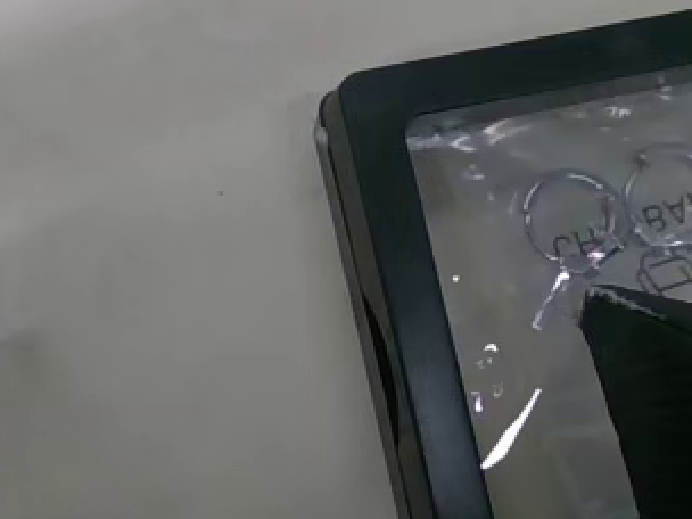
Camera distance of pixel (x=342, y=17)? A rough figure will do. Tell me briefly.
Answer: Estimated at 117 mm.
Length of the straight line joining pixel (x=306, y=19) and pixel (x=429, y=481)? A rough figure will do. Tell me briefly.
Answer: About 60 mm, straight-line.
Is the camera more than 51 mm away from pixel (x=117, y=476)? Write 1 for yes and 0 for no.
Answer: 1
For this image, determine the depth of pixel (x=80, y=187). A rough figure will do. Tell me briefly.
Answer: Around 108 mm.
what depth is pixel (x=620, y=135) at
A rough figure will do. Tell me briefly.
Answer: Approximately 117 mm.
please estimate depth for pixel (x=429, y=481)
A rough figure will do. Tell me briefly.
Answer: Estimated at 103 mm.
Estimate the distance from the camera to pixel (x=306, y=19). A rough figure will do. Tell me briefly.
Answer: Around 116 mm.
I'd like the distance from the camera to pixel (x=526, y=60). A rough figure will do. Tell me briefly.
Answer: Looks like 110 mm.
